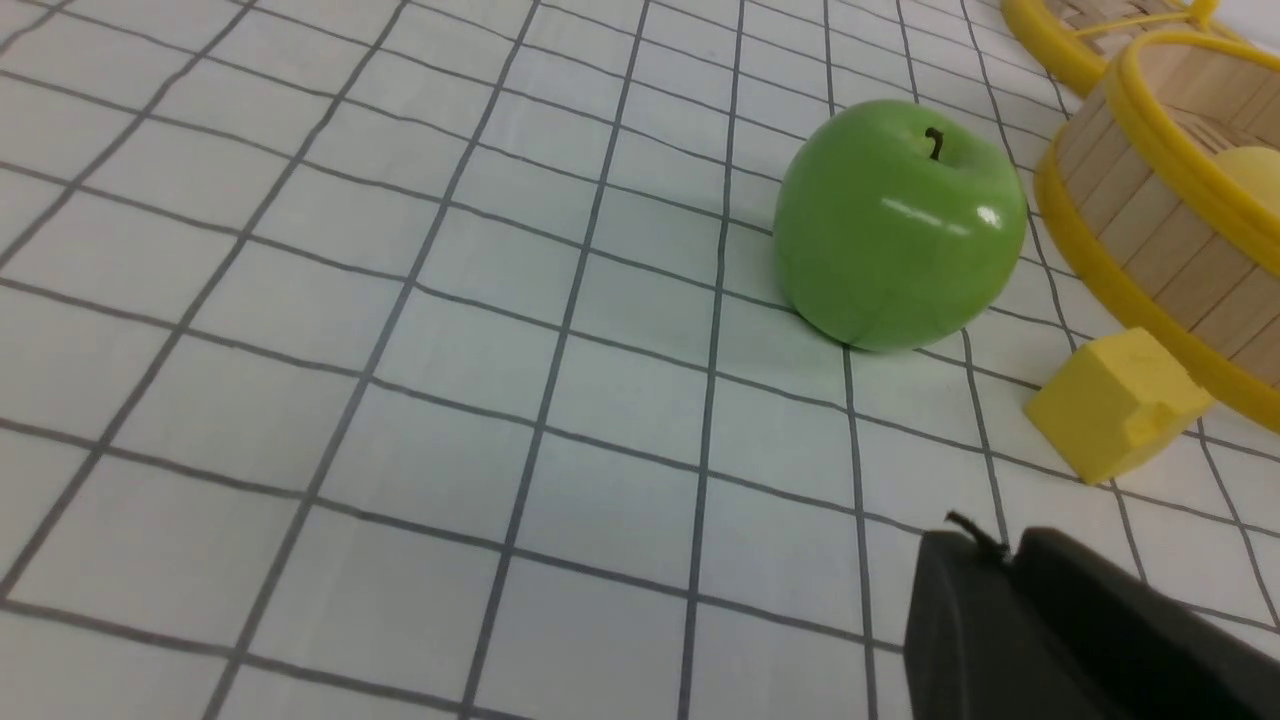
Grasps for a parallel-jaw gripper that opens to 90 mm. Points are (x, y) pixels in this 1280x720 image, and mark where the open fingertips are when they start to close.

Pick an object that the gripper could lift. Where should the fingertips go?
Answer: [[1041, 337], [1178, 518]]

